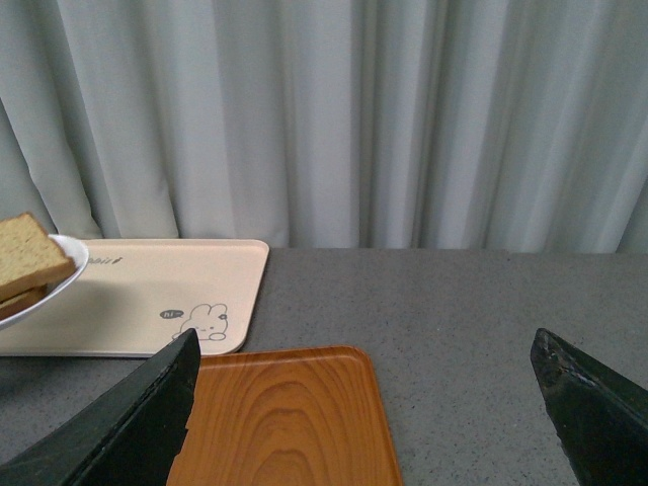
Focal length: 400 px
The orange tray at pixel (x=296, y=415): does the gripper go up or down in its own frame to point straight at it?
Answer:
down
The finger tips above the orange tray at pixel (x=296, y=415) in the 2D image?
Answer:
yes
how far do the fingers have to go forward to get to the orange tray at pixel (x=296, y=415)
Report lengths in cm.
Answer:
19.0 centimeters
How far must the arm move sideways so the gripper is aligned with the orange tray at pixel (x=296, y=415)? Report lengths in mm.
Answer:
37 millimeters to the left
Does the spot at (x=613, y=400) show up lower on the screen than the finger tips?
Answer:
yes
